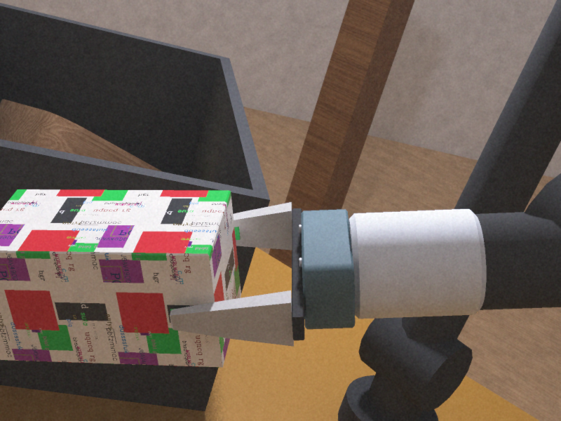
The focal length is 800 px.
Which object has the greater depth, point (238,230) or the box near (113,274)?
Point (238,230) is farther.

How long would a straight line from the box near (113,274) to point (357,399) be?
39.9cm or so.

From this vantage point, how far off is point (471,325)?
The depth is 266.0cm.

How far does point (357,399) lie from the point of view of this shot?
Maybe 74.9cm.

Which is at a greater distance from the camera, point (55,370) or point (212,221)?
That would be point (55,370).

